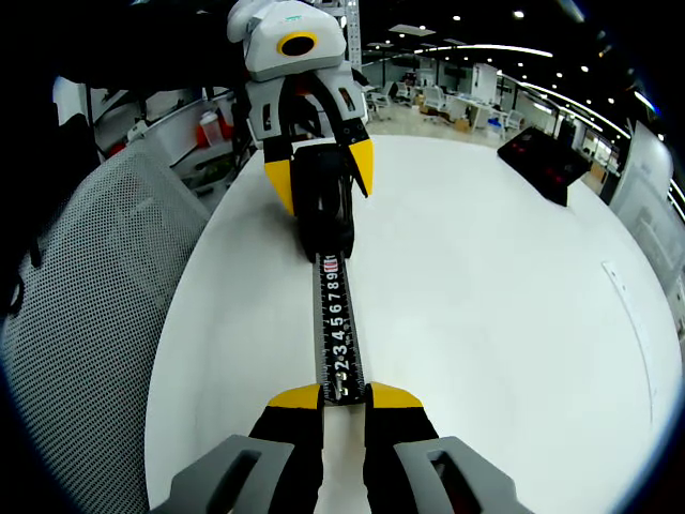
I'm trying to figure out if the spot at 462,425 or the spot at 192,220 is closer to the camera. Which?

the spot at 462,425

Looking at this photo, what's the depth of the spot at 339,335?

13.9 cm

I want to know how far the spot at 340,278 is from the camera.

17.2 cm

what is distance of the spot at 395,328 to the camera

15.2 cm

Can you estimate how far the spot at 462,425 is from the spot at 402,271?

12.8 cm

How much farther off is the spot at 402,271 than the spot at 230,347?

3.9 cm

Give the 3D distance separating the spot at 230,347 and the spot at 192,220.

20.6 cm

